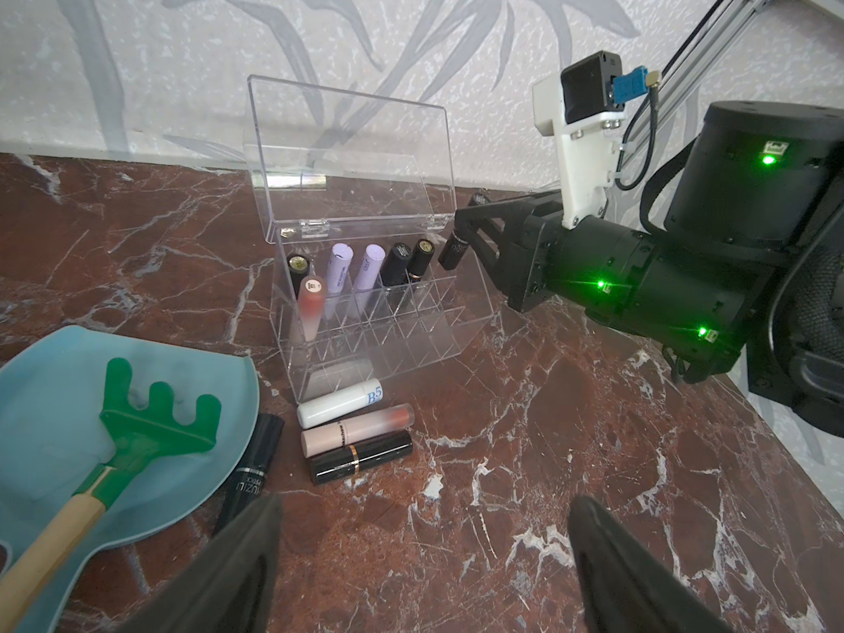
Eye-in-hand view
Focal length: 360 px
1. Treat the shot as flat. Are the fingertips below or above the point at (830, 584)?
above
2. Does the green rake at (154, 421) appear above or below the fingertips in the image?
above
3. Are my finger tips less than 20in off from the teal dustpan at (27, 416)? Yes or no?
yes
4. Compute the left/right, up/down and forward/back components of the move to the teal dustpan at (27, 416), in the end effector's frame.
left by 9.6in, then down by 2.5in, then forward by 4.2in
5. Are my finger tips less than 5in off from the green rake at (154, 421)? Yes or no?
no
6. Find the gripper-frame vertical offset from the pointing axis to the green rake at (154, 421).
down by 3.0in
